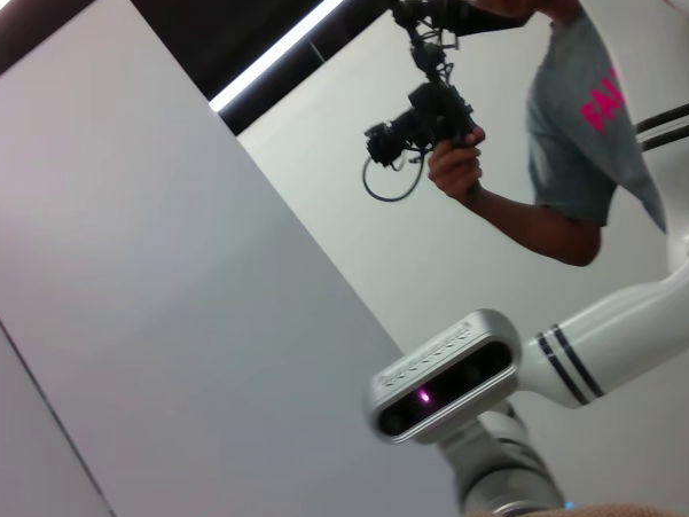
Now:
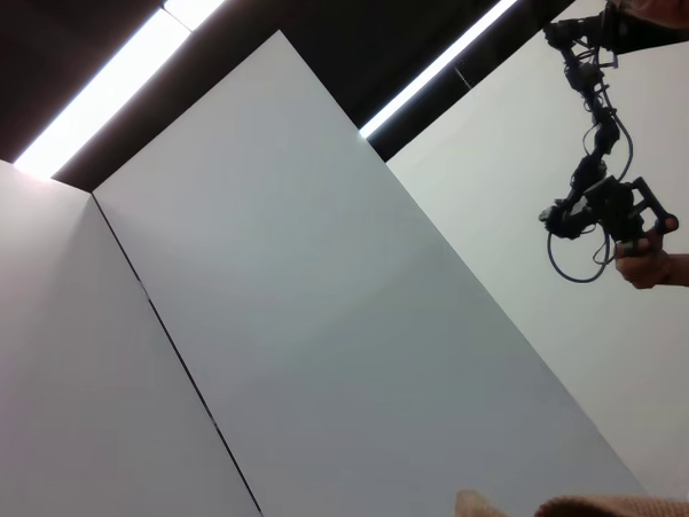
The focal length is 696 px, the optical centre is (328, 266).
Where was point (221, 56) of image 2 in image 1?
[60, 11]
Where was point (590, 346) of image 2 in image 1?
[432, 316]
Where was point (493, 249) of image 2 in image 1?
[344, 223]
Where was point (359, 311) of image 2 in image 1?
[205, 286]
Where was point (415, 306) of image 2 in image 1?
[263, 281]
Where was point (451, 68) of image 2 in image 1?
[305, 41]
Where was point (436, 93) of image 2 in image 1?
[290, 65]
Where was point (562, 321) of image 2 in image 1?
[407, 293]
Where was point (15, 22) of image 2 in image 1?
out of view
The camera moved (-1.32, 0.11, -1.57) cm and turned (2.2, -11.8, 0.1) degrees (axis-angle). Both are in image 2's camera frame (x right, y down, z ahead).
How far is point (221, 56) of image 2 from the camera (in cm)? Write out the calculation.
In image 1: (60, 11)
Lens distortion: small
With the camera's turn undone = (60, 11) rotated by (-2.2, 11.8, -0.1) degrees = (216, 54)
Shift in x = 216 − 221 = -5 px, too small to triangulate
Depth by eye ≈ 335.1 cm
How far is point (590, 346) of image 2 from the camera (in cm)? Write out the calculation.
In image 1: (432, 316)
Lens distortion: small
With the camera's turn undone = (432, 316) rotated by (-2.2, 11.8, -0.1) degrees = (586, 346)
Shift in x = 586 − 590 = -4 px, too small to triangulate
Depth by eye ≈ 231.3 cm
